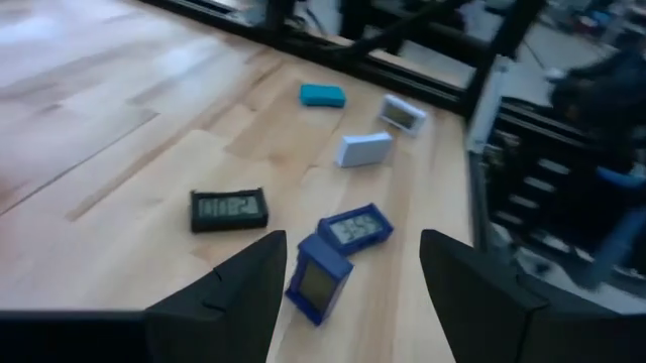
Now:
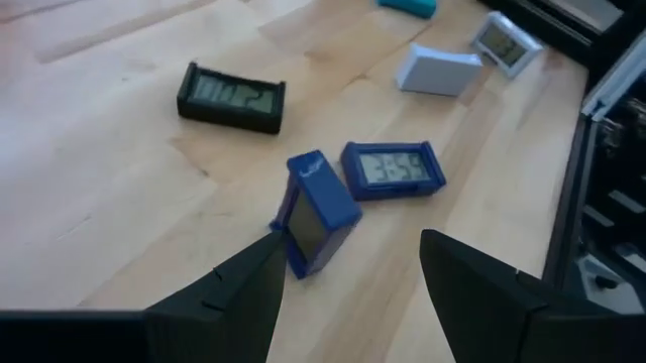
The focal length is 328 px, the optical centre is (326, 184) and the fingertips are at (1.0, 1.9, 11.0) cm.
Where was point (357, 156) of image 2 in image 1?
[328, 227]
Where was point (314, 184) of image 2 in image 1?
[316, 252]
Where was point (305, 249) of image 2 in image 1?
[316, 303]
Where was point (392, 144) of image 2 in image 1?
[349, 211]
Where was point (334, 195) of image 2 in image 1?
[333, 258]
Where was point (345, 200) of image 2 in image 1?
[340, 260]
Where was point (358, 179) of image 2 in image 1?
[335, 243]
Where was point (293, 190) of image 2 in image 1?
[302, 261]
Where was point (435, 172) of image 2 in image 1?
[384, 223]
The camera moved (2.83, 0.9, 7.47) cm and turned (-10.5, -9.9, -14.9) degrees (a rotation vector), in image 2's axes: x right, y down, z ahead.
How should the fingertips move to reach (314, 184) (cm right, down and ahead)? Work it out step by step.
Same point in image 1: (316, 252)
Lens distortion: small
With the camera's turn undone = (316, 252) rotated by (10.5, 9.9, 14.9) degrees = (363, 194)
Parallax in x = 363 - 314 = 49 px
Pixels from centre = 363 - 326 = 37 px
Depth = (focal length * move right - pixels from centre * move ahead) / parallax = (328 * 2.83 - 37 * 7.47) / 49 = (928.24 - 276.39) / 49 = 651.85 / 49 = 13.3 cm
Right of the camera = (x - centre x) * depth / focal length = (314 - 326) * 13.3 / 328 = -0.5 cm
Down from the camera = (y - centre y) * depth / focal length = (184 - 184) * 13.3 / 328 = 0.0 cm
Offset = (right, down, depth) - fingertips = (-0.5, 0.0, 13.3) - (1.0, 1.9, 11.0) = (-1.5, -1.9, 2.3) cm
Would the fingertips close on that exact spot? no
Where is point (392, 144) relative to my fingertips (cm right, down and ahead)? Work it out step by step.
Same point in image 1: (349, 211)
Lens distortion: small
With the camera's turn undone = (349, 211) rotated by (10.5, 9.9, 14.9) degrees = (407, 164)
Parallax in y = 164 - 144 = 20 px
Pixels from centre = 164 - 184 = -20 px
Depth = (focal length * move down - pixels from centre * move ahead) / parallax = (328 * 0.9 - (-20) * 7.47) / 20 = (295.2 - (-149.4)) / 20 = 444.6 / 20 = 22.2 cm
Right of the camera = (x - centre x) * depth / focal length = (392 - 326) * 22.2 / 328 = 4.5 cm
Down from the camera = (y - centre y) * depth / focal length = (144 - 184) * 22.2 / 328 = -2.7 cm
Offset = (right, down, depth) - fingertips = (4.5, -2.7, 22.2) - (1.0, 1.9, 11.0) = (3.5, -4.6, 11.2) cm
Would the fingertips close on that exact spot? no
